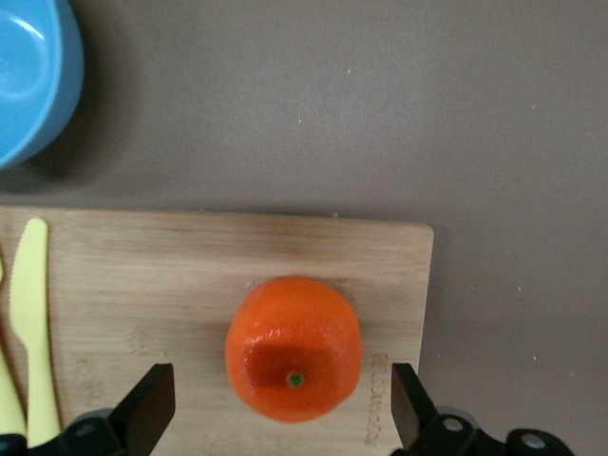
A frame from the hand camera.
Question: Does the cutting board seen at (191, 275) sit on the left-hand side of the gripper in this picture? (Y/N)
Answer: Y

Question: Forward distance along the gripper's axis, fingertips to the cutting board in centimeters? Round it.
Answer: 6 centimetres

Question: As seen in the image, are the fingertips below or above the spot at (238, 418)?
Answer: above

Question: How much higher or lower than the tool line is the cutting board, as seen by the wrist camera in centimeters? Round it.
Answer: 3 centimetres up

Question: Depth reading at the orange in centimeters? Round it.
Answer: 17 centimetres

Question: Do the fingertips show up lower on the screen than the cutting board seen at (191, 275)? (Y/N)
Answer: Y

